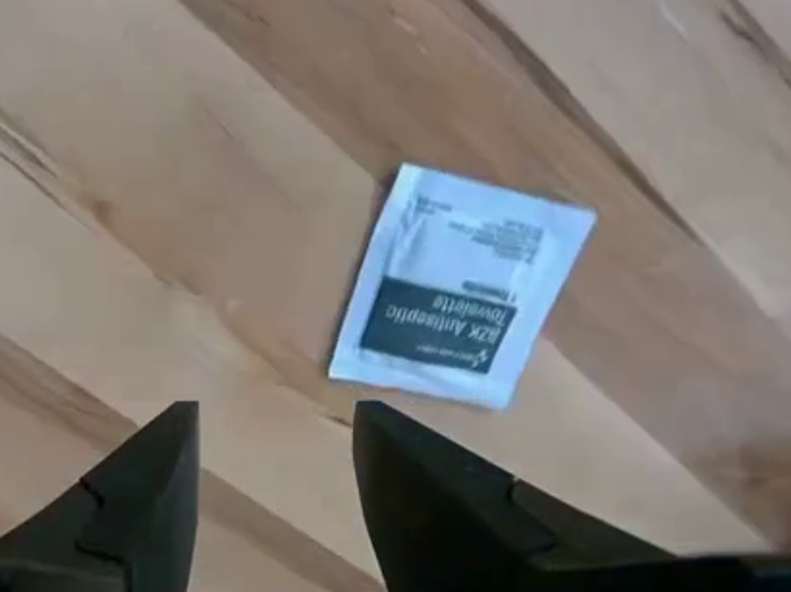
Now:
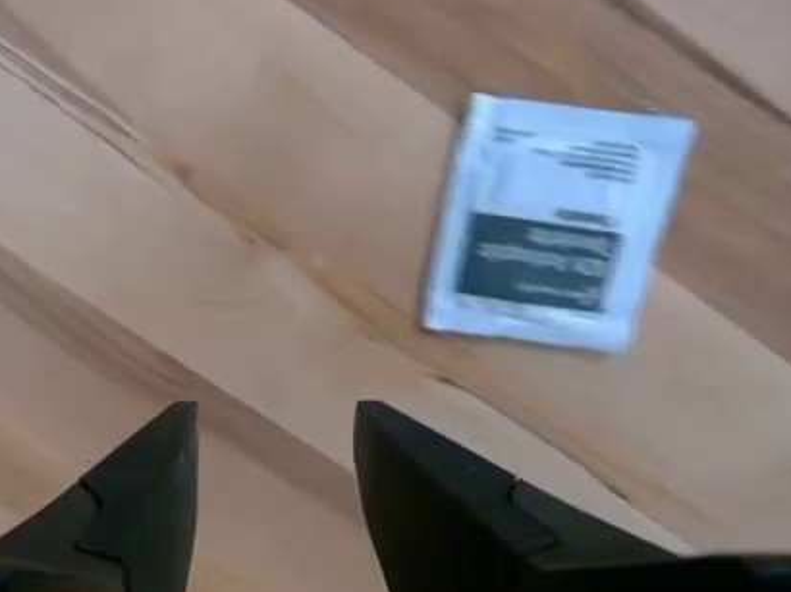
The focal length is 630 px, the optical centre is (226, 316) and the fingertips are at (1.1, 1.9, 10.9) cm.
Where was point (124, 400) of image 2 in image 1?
[32, 424]
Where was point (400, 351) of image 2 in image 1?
[303, 395]
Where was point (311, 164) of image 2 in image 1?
[234, 215]
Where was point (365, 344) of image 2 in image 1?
[271, 386]
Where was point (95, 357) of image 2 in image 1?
[3, 383]
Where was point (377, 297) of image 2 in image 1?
[286, 346]
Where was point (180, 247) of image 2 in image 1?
[94, 284]
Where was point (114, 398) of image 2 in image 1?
[22, 421]
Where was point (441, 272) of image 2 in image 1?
[350, 328]
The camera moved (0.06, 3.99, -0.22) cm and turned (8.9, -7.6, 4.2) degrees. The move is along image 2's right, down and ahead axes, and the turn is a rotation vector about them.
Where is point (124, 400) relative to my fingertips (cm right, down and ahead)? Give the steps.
In image 1: (32, 424)
Lens distortion: small
Corrected for the turn = (32, 424) rotated by (-8.9, 7.6, -4.2) degrees = (127, 535)
Shift in y = 535 − 400 = 135 px
Pixels from centre = 535 − 316 = 219 px
Depth = (focal length × move down − pixels from centre × move ahead) / shift = (630 × 3.99 − 219 × (-0.22)) / 135 = (2513.7 − (-48.18)) / 135 = 2561.88 / 135 = 19.0 cm
Right of the camera = (x − centre x) × depth / focal length = (124 − 226) × 19.0 / 630 = -3.1 cm
Down from the camera = (y − centre y) × depth / focal length = (400 − 316) × 19.0 / 630 = 2.5 cm
Offset = (right, down, depth) − fingertips = (-3.1, 2.5, 19.0) − (1.1, 1.9, 10.9) = (-4.2, 0.6, 8.1) cm
Would the fingertips close on that exact spot? no
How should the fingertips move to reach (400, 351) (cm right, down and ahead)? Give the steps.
In image 1: (303, 395)
Lens distortion: small
Corrected for the turn = (303, 395) rotated by (-8.9, 7.6, -4.2) degrees = (403, 491)
Shift in y = 491 − 351 = 140 px
Pixels from centre = 491 − 316 = 175 px
Depth = (focal length × move down − pixels from centre × move ahead) / shift = (630 × 3.99 − 175 × (-0.22)) / 140 = (2513.7 − (-38.5)) / 140 = 2552.2 / 140 = 18.2 cm
Right of the camera = (x − centre x) × depth / focal length = (400 − 226) × 18.2 / 630 = 5.0 cm
Down from the camera = (y − centre y) × depth / focal length = (351 − 316) × 18.2 / 630 = 1.0 cm
Offset = (right, down, depth) − fingertips = (5.0, 1.0, 18.2) − (1.1, 1.9, 10.9) = (3.9, -0.9, 7.3) cm
Would the fingertips close on that exact spot? no
